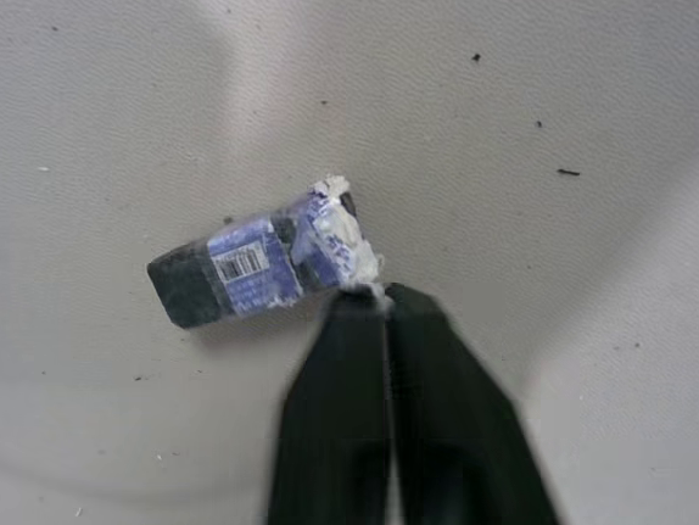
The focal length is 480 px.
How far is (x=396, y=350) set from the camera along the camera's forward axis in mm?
76

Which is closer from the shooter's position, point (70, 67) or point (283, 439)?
point (283, 439)

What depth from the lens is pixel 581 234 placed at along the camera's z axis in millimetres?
100

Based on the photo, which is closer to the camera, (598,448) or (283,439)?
(283,439)

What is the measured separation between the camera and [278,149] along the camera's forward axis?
10.2cm

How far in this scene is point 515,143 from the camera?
0.10 metres

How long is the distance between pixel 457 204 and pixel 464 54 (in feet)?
0.10

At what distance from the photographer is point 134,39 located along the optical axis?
9.7 cm

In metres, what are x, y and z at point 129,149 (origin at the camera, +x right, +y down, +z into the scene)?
(-0.048, -0.025, 0.105)

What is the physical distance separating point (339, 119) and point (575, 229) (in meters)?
0.05

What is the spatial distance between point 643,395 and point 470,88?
81mm

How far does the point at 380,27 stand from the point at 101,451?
131 millimetres

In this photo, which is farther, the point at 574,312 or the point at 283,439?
the point at 574,312

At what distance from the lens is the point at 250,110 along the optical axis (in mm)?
100

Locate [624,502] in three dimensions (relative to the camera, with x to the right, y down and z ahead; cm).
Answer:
(7.0, 6.1, 12.1)

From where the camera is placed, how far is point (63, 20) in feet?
0.32

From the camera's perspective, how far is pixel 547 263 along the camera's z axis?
0.337 feet

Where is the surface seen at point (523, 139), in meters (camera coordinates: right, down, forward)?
(0.035, -0.025, 0.096)

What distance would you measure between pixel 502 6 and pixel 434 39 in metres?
0.01

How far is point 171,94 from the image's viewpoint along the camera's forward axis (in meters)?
0.10

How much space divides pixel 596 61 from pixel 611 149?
0.02 m
